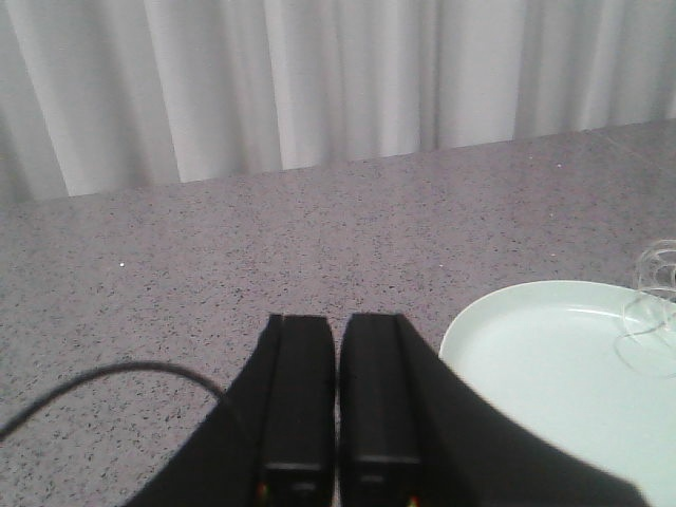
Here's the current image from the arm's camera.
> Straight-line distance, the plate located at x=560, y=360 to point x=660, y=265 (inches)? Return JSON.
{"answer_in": 6.4}
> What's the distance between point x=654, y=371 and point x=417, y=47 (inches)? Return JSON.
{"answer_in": 17.8}
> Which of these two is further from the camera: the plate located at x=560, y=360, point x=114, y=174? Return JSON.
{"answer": "point x=114, y=174"}
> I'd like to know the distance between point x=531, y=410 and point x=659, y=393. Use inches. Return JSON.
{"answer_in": 3.0}
